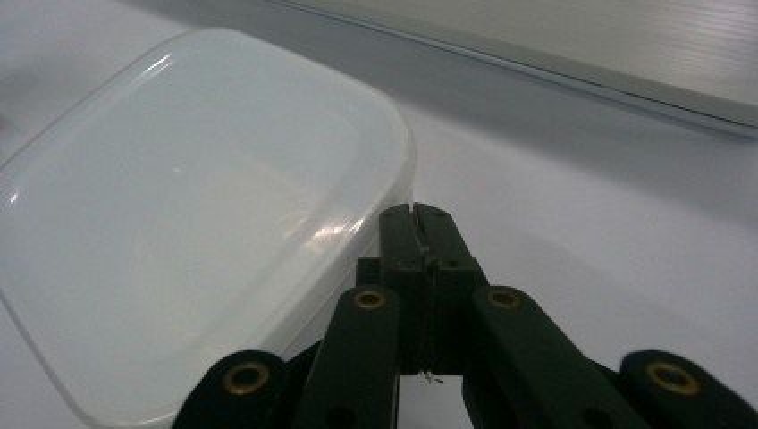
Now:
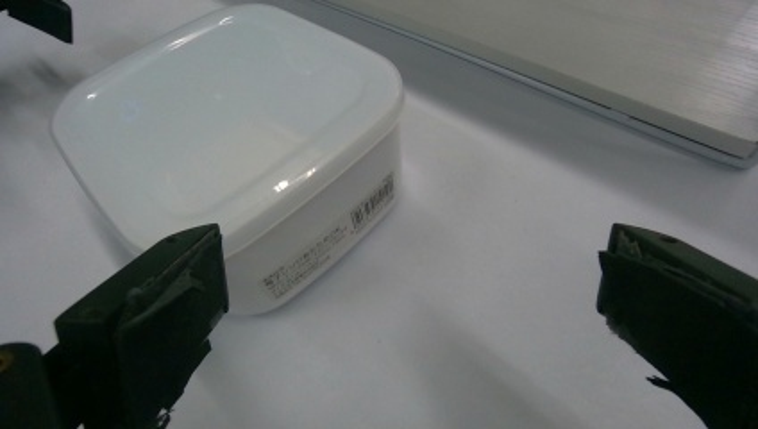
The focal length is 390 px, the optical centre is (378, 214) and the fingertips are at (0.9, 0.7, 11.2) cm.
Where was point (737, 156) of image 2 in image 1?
[750, 125]
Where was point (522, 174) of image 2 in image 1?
[514, 178]
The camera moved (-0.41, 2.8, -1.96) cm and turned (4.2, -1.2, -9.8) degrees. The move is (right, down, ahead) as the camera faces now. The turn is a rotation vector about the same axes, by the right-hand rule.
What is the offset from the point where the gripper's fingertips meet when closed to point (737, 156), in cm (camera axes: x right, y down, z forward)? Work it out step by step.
Same point in image 1: (750, 125)
Lens distortion: small
Corrected for the turn = (750, 125) rotated by (-4.2, 1.2, 9.8) degrees = (770, 219)
Shift in y = 219 − 156 = 63 px
Pixels from centre = 219 − 214 = 5 px
Depth = (focal length × move down − pixels from centre × move ahead) ÷ shift = (390 × 2.8 − 5 × (-1.96)) ÷ 63 = (1092 − (-9.8)) ÷ 63 = 1101.8 ÷ 63 = 17.5 cm
Right of the camera ≈ 16.3 cm
Down from the camera ≈ -2.6 cm
Offset = (right, down, depth) − fingertips = (16.3, -2.6, 17.5) − (0.9, 0.7, 11.2) = (15.4, -3.3, 6.3) cm
Is that point where the fingertips would close? no
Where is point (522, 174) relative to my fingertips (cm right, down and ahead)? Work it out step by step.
Same point in image 1: (514, 178)
Lens distortion: small
Corrected for the turn = (514, 178) rotated by (-4.2, 1.2, 9.8) degrees = (525, 231)
Shift in y = 231 − 174 = 57 px
Pixels from centre = 231 − 214 = 17 px
Depth = (focal length × move down − pixels from centre × move ahead) ÷ shift = (390 × 2.8 − 17 × (-1.96)) ÷ 57 = (1092 − (-33.32)) ÷ 57 = 1125.32 ÷ 57 = 19.7 cm
Right of the camera = (x − centre x) × depth ÷ focal length = (522 − 378) × 19.7 ÷ 390 = 7.3 cm
Down from the camera = (y − centre y) × depth ÷ focal length = (174 − 214) × 19.7 ÷ 390 = -2.0 cm
Offset = (right, down, depth) − fingertips = (7.3, -2.0, 19.7) − (0.9, 0.7, 11.2) = (6.4, -2.7, 8.5) cm
Is that point where the fingertips would close? no
